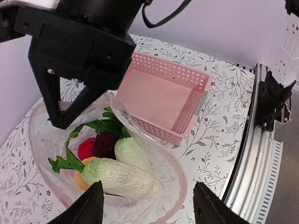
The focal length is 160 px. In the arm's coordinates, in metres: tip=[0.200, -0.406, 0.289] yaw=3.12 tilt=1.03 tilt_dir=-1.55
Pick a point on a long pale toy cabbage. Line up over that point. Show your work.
Long pale toy cabbage: at (122, 178)
Spot straight below the gripper: (158, 200)
Offset right in the picture ≈ -0.043 m
Offset up in the picture ≈ 0.025 m
Picture right, in the arm's axes = (cos(yaw), sin(yaw)) = (cos(3.12), sin(3.12)) = (-1.000, 0.022)
Picture up, in the arm's axes = (-sin(yaw), cos(yaw)) = (-0.022, -1.000)
Move = offset right · picture right + offset up · picture up = -0.043 · (-1.000, 0.022) + 0.025 · (-0.022, -1.000) = (0.042, -0.026) m
Target = tip + move = (0.200, -0.406) + (0.042, -0.026) = (0.242, -0.432) m
Distance to move = √(0.042² + (-0.026)²) = 0.049 m
Already lined up (within 0.02 m)? 0.049 ≥ 0.02, so no
